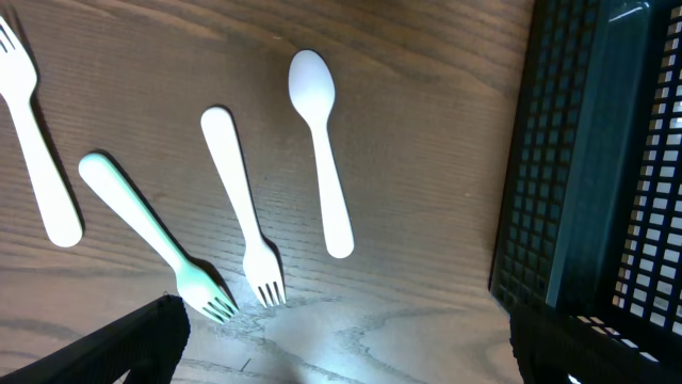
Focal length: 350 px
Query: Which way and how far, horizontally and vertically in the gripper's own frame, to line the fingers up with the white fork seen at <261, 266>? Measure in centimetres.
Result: 6.4 centimeters left; 9.9 centimeters down
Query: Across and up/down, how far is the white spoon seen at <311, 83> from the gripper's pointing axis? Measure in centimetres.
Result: 2.4 centimeters left; 3.2 centimeters up
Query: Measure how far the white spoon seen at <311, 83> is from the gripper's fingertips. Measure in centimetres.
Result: around 20.0 centimeters
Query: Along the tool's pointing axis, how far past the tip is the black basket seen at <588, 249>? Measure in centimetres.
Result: around 17.8 centimeters
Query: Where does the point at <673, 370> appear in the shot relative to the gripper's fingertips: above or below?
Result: below
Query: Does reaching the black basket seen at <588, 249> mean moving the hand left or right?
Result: right
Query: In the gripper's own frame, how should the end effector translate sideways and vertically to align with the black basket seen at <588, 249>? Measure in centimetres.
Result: 21.4 centimeters right; 10.4 centimeters down
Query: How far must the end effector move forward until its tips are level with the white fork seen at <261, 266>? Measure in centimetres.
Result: around 14.7 centimeters
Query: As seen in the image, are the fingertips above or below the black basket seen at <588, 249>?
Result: below
